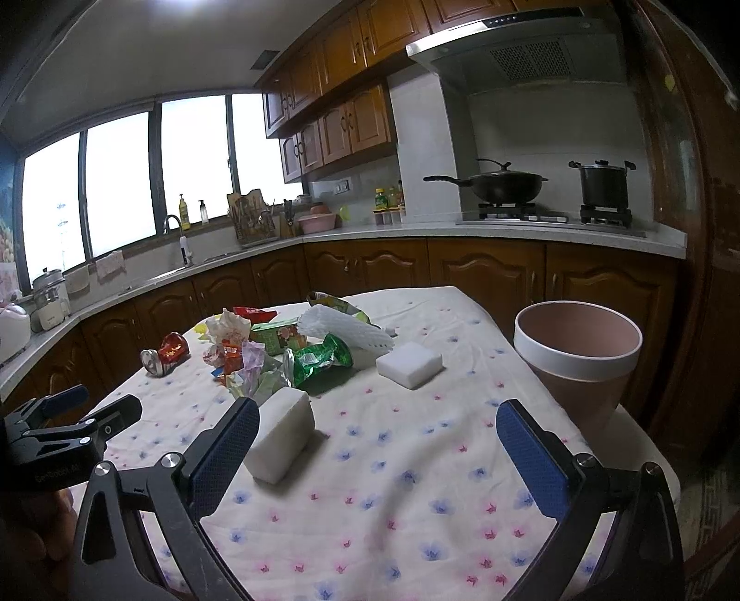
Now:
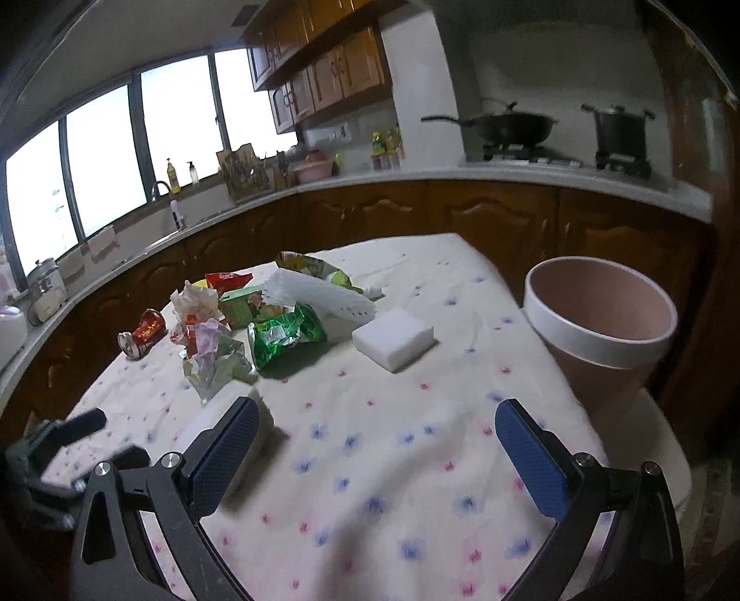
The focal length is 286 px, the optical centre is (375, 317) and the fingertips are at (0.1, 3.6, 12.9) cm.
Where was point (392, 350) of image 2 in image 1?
[411, 371]
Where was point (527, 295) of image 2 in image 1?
[516, 331]
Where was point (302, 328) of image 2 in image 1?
[335, 354]
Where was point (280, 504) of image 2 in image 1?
[326, 485]
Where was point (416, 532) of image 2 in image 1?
[443, 494]
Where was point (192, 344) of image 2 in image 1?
[231, 362]
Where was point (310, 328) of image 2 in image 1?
[342, 354]
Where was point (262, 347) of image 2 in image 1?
[299, 368]
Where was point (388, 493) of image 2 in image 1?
[418, 468]
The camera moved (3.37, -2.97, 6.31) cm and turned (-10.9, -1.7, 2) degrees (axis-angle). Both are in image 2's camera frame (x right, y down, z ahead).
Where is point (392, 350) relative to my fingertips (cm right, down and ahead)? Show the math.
Same point in image 1: (411, 371)
Lens distortion: small
Corrected for the turn = (411, 371) rotated by (10.9, 1.7, -2) degrees = (420, 315)
Parallax in y = 315 - 350 = -35 px
Pixels from centre = 315 - 317 = -2 px
Depth = (focal length * move down - pixels from centre * move ahead) / parallax = (286 * (-2.97) - (-2) * 6.31) / (-35) = (-849.42 - (-12.62)) / (-35) = -836.8 / (-35) = 23.9 cm
Right of the camera = (x - centre x) * depth / focal length = (392 - 375) * 23.9 / 286 = 1.4 cm
Down from the camera = (y - centre y) * depth / focal length = (350 - 317) * 23.9 / 286 = 2.8 cm
From the fingertips = (right, down, depth) - fingertips = (1.4, 2.8, 23.9) - (0.1, 3.6, 12.9) = (1.3, -0.8, 11.0) cm
Between the fingers? no
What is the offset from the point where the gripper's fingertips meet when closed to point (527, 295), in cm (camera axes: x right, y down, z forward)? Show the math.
Same point in image 1: (516, 331)
Lens distortion: too large to triangulate
Depth by eye: about 27.6 cm
Right of the camera: about 16.4 cm
Down from the camera: about -2.4 cm
From the fingertips = (right, down, depth) - fingertips = (16.4, -2.4, 27.6) - (0.1, 3.6, 12.9) = (16.3, -6.0, 14.7) cm
Between the fingers? no
